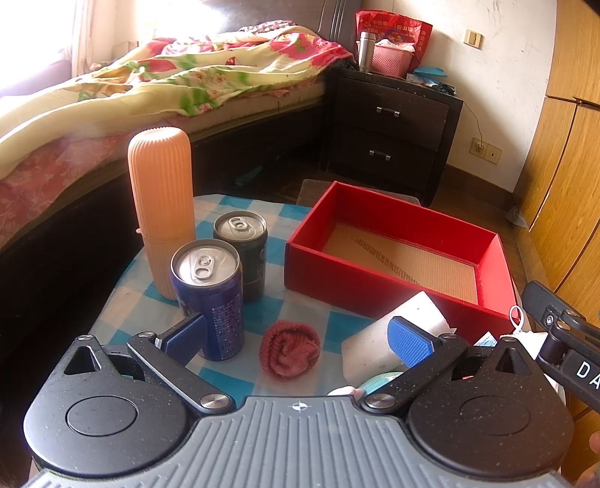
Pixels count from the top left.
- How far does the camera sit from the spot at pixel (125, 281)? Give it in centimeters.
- 31.0 centimeters
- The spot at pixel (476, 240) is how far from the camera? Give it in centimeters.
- 38.1 centimeters
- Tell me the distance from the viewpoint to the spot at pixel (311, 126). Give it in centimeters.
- 102.3 centimeters
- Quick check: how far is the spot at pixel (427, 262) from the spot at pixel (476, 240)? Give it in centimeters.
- 9.2 centimeters
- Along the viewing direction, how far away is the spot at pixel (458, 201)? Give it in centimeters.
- 118.8 centimeters
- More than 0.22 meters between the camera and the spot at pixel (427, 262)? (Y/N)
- Y
